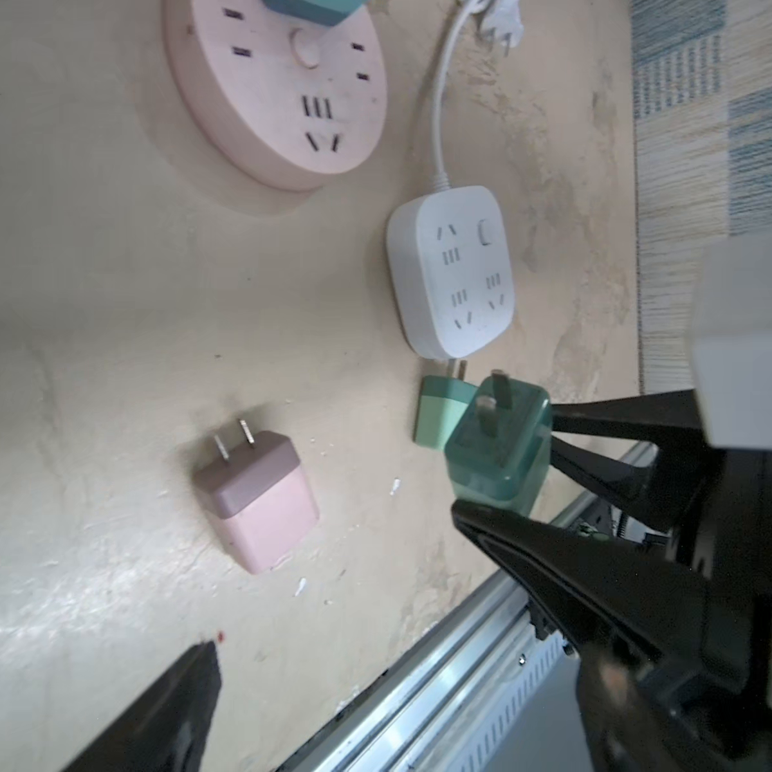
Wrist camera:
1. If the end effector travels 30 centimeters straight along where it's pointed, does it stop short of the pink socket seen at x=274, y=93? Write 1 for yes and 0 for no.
0
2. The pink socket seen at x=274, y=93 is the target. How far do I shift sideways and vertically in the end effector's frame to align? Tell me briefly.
It's 5.0 centimeters left and 10.5 centimeters up.
